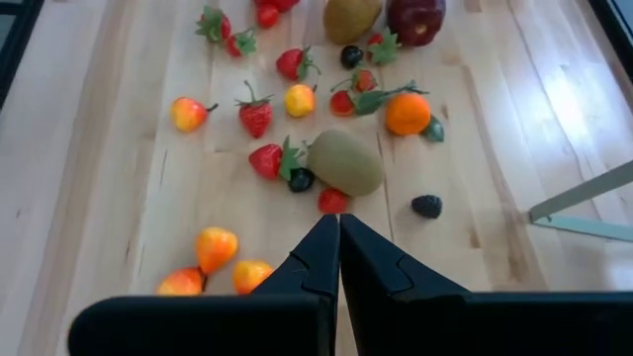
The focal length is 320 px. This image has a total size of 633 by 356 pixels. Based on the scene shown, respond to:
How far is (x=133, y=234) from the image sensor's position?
0.886ft

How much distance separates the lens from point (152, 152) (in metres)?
0.301

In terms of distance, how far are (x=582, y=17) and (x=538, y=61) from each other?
0.135m

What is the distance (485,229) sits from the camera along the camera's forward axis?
31.3 cm

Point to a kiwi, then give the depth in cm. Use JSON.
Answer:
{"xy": [344, 162], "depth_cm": 27.8}

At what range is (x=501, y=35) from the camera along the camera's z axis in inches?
16.78

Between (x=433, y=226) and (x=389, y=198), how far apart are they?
5.0 centimetres

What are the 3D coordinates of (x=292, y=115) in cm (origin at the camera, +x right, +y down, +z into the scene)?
(-2.3, -6.4, 33.2)

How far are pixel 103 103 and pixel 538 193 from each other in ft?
1.484

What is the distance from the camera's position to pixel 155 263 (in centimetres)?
26.4

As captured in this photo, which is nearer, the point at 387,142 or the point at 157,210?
the point at 157,210

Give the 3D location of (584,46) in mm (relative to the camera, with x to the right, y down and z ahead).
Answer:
(368, -178, 437)

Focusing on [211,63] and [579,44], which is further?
[579,44]

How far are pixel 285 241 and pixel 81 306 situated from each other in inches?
6.45

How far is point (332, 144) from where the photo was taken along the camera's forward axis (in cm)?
28.2

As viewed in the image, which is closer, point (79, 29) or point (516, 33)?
point (79, 29)

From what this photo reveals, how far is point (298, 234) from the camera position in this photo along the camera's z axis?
0.945 feet

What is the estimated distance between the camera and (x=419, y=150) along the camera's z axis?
1.110 ft
